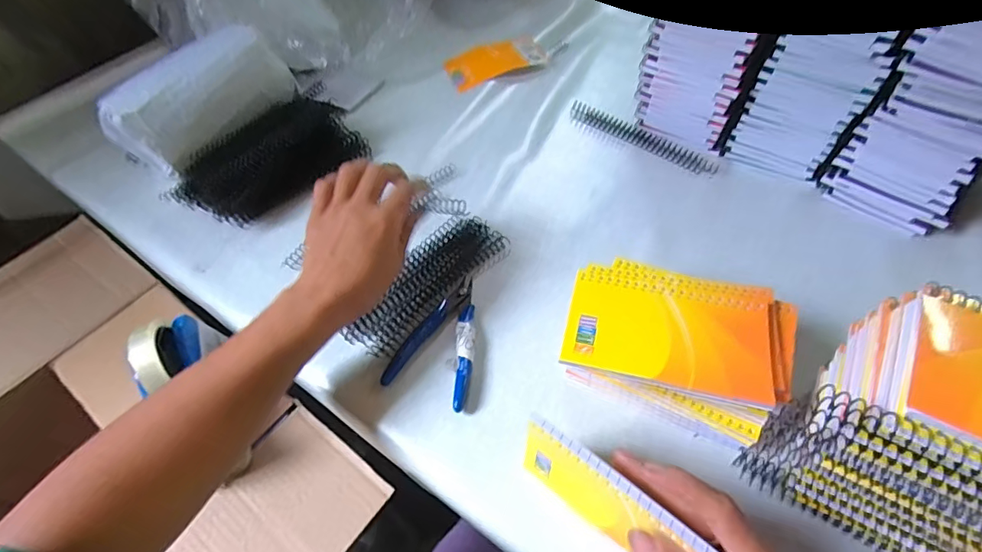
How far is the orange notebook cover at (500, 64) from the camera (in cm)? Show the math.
Edge pixels: (449, 76), (539, 45)
Real size ≈ 12.9 cm
Apparent size = √((539 - 449)² + (76 - 45)²) = 95 px
Focal length ≈ 480 px
Distance = focal length · real size / apparent size = 480 · 12.9 / 95 = 65.2 cm
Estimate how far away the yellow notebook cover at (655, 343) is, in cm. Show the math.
Edge pixels: (568, 312), (772, 352)
Real size ≈ 14.1 cm
Apparent size = √((772 - 568)² + (352 - 312)²) = 208 px
Distance = focal length · real size / apparent size = 480 · 14.1 / 208 = 32.5 cm
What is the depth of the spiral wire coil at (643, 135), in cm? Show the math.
Edge pixels: (570, 109), (717, 171)
Real size ≈ 18.3 cm
Apparent size = √((717 - 570)² + (171 - 109)²) = 160 px
Distance = focal length · real size / apparent size = 480 · 18.3 / 160 = 54.9 cm
